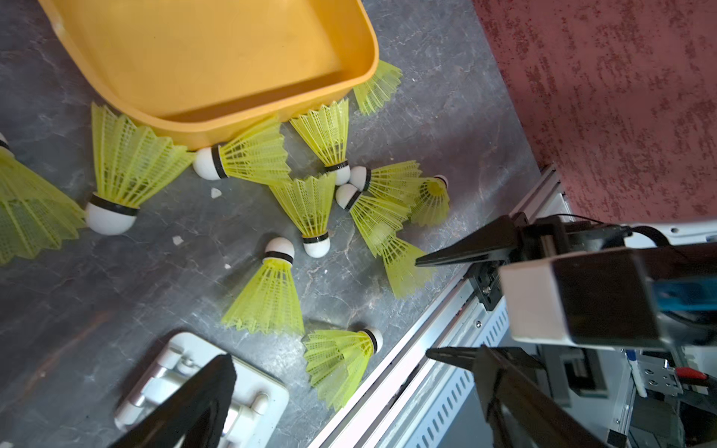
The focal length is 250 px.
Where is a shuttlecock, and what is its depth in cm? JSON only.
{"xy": [140, 161], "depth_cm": 17.0}
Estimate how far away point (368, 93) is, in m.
0.30
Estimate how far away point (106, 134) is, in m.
0.16
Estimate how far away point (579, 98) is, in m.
0.51
